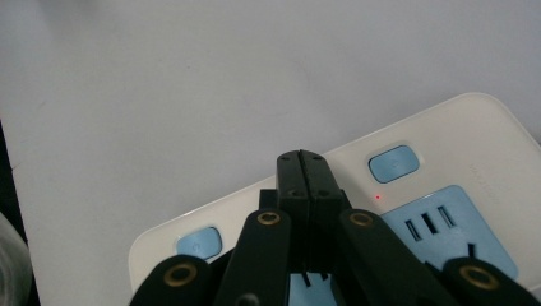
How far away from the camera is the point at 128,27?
201 mm

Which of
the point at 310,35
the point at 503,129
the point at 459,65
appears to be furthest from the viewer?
the point at 310,35

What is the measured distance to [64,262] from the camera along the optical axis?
0.152 m

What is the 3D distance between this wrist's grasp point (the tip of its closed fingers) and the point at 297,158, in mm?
18

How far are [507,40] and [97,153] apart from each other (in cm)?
23.9

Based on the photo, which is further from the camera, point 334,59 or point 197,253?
point 334,59

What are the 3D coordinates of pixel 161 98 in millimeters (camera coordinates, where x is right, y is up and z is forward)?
(-68, 34, 175)

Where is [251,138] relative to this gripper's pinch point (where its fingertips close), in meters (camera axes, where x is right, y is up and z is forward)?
(-0.019, 0.015, 0.041)

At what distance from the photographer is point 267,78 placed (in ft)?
0.539

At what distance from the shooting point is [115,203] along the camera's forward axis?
0.157 m

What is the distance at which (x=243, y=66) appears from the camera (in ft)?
0.559

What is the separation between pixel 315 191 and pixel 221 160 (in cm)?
8.8

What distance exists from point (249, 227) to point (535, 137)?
14.2cm

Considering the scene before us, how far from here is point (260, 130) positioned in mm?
154

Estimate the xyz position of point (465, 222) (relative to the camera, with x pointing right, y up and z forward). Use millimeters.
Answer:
(68, -24, 96)

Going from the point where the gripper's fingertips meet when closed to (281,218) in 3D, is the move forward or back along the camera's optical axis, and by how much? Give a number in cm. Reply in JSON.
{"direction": "back", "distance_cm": 4.3}

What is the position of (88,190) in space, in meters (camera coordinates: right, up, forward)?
(-0.107, -0.022, 0.163)

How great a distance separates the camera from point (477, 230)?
0.095 m

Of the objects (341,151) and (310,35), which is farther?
(310,35)

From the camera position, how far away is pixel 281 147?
0.149 metres

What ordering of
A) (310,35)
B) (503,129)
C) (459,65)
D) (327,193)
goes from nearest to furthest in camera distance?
(327,193) → (503,129) → (459,65) → (310,35)

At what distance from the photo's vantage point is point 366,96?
0.488 ft

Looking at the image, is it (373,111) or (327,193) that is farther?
(373,111)

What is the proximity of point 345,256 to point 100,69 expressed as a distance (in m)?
0.205

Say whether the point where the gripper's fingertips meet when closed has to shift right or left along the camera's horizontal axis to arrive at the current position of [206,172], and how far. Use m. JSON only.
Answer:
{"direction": "left", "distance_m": 0.044}

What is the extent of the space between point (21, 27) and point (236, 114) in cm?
20.9
